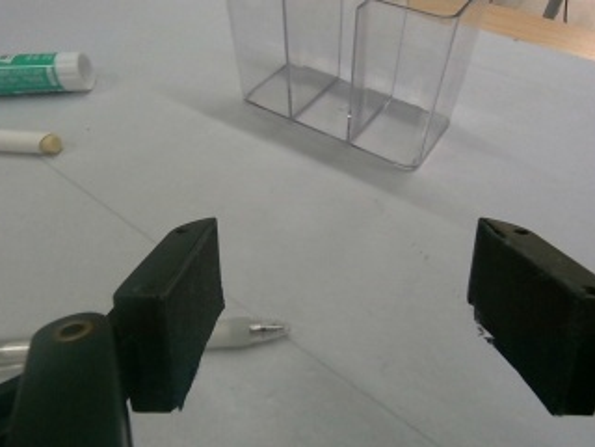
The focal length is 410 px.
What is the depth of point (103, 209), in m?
0.214
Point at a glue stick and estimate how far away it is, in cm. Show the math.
Pixel: (4, 75)
Edges: (9, 56), (11, 94)
Size in pixels = sqrt((11 - 9)**2 + (94 - 56)**2) = 38 px
Actual size ~ 2.3 cm
Depth = focal length * actual size / size in pixels = 410 * 2.3 / 38 = 24.8 cm
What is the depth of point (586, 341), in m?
0.068
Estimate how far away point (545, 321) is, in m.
0.075
